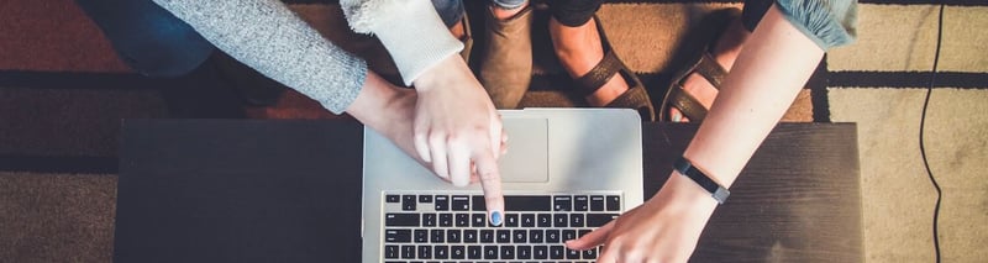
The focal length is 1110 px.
Prompt: If I drew a straight line from the brown leather sandal located at (698, 68) to the laptop trackpad located at (525, 151), how long would it be in feet? Reply in plain English.
Response: The direct distance between the brown leather sandal located at (698, 68) and the laptop trackpad located at (525, 151) works out to 2.0 feet.

Prompt: Along the viewing direction, how far away is the spot at pixel (188, 172) in feet? Reply in plain English.
Response: The distance between the lens and the spot at pixel (188, 172) is 4.2 feet.

Prompt: What's the camera's distance to the brown leather sandal located at (698, 68) in feet? Reply in plain English.
Response: Measured from the camera, the brown leather sandal located at (698, 68) is 5.9 feet away.

Prompt: Estimate the distance from the camera to the spot at pixel (257, 136). Measure in feet. Reply in plain English.
Response: Along the camera's viewing axis, the spot at pixel (257, 136) is 4.2 feet out.

Prompt: Tell me the distance from the camera to the laptop trackpad. Measure in feet. Reply in plain English.
Response: Relative to the camera, the laptop trackpad sits at a depth of 4.2 feet.

Prompt: Measure how far the spot at pixel (987, 131) and the spot at pixel (873, 104) are from each other. Measure in feet. Reply in plain English.
Response: The segment joining the spot at pixel (987, 131) and the spot at pixel (873, 104) has a length of 0.7 feet.

Prompt: How far is it from the spot at pixel (188, 172) over to the spot at pixel (257, 136) in feet? Reply in plain English.
Response: The real-world distance between the spot at pixel (188, 172) and the spot at pixel (257, 136) is approximately 0.3 feet.

